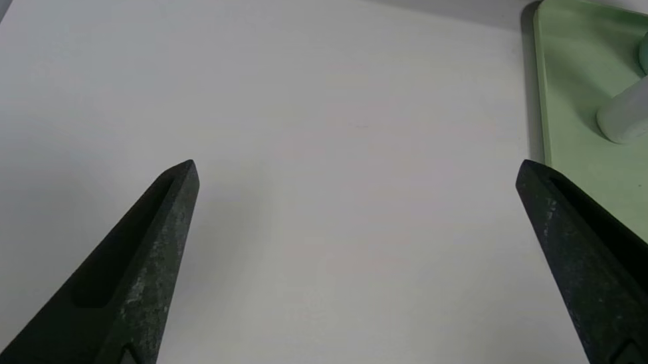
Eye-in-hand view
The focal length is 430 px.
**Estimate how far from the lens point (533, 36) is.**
398mm

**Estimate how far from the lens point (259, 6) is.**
361mm

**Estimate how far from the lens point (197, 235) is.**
281mm

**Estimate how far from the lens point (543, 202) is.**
112mm

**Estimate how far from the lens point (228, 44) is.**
342mm

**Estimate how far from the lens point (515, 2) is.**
411mm

